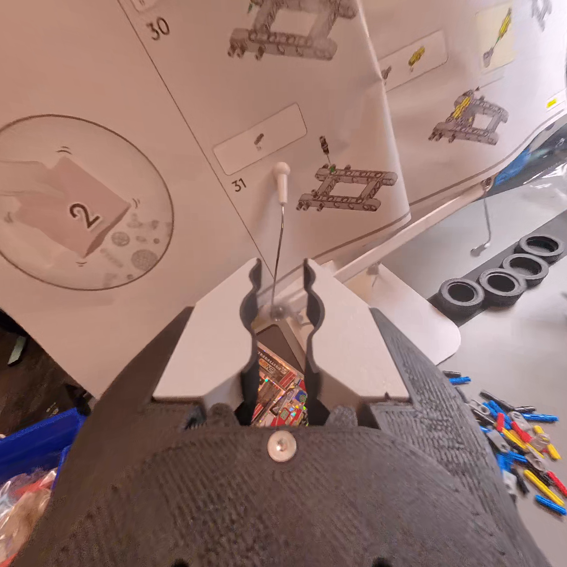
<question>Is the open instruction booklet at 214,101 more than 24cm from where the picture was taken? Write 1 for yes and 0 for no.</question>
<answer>0</answer>
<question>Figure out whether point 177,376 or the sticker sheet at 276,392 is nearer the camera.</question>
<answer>Point 177,376, it seems.</answer>
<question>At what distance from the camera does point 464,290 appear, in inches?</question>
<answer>Roughly 11.5in.</answer>
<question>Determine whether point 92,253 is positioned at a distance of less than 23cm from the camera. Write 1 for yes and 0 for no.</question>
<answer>1</answer>
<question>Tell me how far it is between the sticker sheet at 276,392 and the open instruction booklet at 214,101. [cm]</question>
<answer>They're about 28.6cm apart.</answer>
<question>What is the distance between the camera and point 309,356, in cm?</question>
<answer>About 7.5cm from the camera.</answer>
